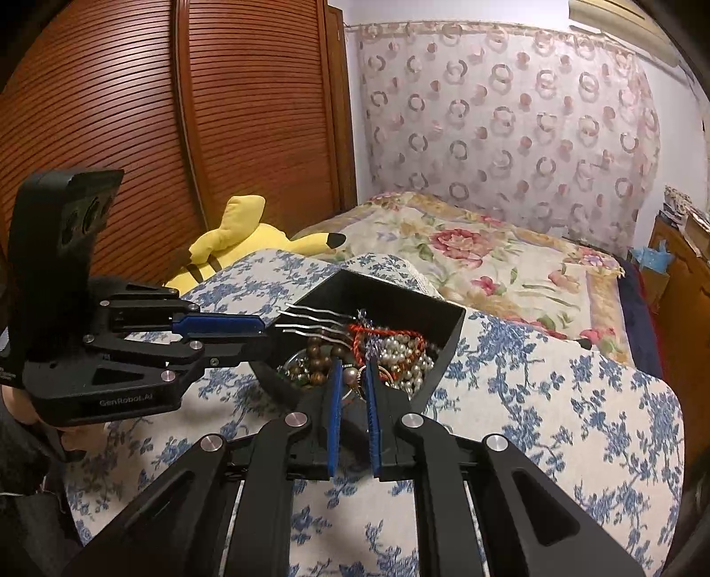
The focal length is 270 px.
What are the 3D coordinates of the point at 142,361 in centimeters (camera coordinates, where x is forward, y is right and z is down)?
(9.6, -9.7, 2.9)

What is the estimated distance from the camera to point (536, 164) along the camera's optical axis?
54.60 inches

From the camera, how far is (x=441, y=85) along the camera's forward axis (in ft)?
4.708

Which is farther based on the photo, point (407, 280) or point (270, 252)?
point (407, 280)

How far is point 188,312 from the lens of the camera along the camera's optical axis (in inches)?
5.98

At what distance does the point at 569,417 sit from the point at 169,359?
28.8cm

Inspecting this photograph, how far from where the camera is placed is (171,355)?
106 mm

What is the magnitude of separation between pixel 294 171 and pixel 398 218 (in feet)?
1.662

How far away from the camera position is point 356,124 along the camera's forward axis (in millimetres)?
1929

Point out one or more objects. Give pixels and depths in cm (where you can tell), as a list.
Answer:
- yellow plush toy (240,240): 66.0 cm
- black open box (400,293): 23.9 cm
- flowered cover (466,249): 98.6 cm
- small pinkish bead (351,376)

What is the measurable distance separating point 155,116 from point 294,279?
770 millimetres

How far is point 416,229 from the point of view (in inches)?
44.99

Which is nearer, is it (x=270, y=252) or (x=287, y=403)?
(x=287, y=403)

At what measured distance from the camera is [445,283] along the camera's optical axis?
79.3 centimetres

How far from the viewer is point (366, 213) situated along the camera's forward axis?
4.058 feet

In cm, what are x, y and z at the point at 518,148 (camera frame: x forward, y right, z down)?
(141.0, 112.5, -102.3)

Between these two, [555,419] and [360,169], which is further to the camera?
[360,169]

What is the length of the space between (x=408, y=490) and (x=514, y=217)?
2058 millimetres
